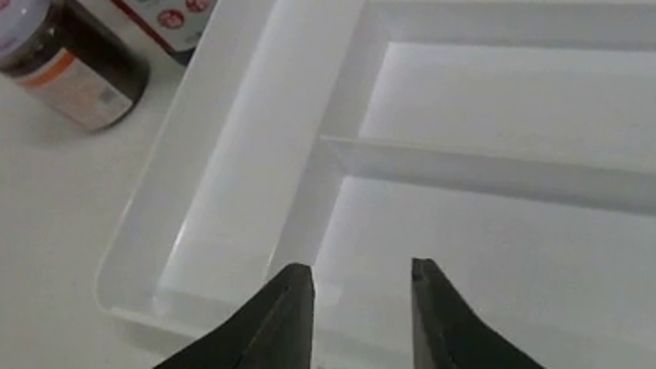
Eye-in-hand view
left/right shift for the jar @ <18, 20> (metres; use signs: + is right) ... -0.188
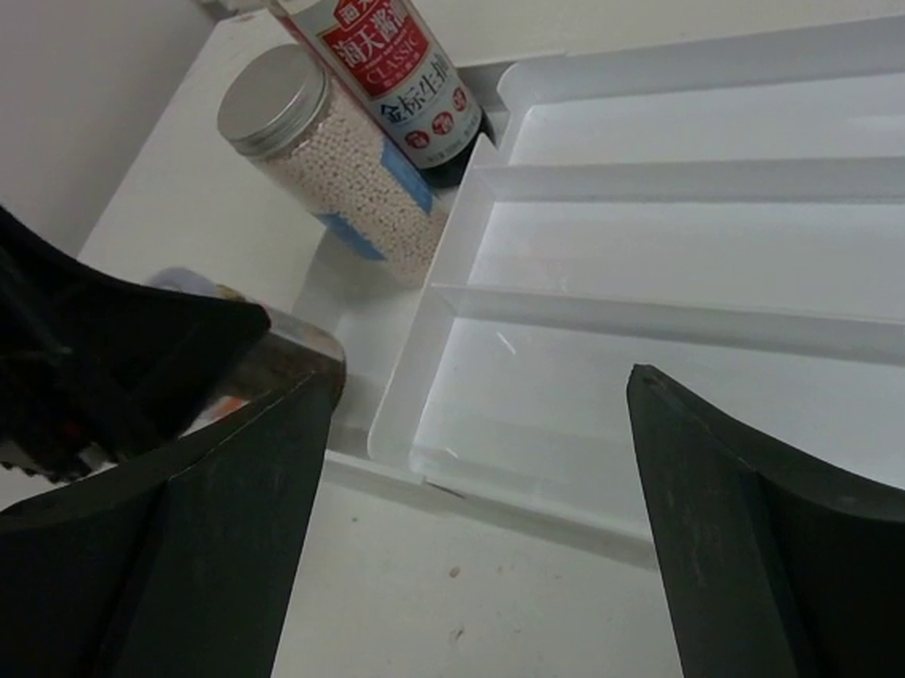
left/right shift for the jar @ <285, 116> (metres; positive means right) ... -0.089
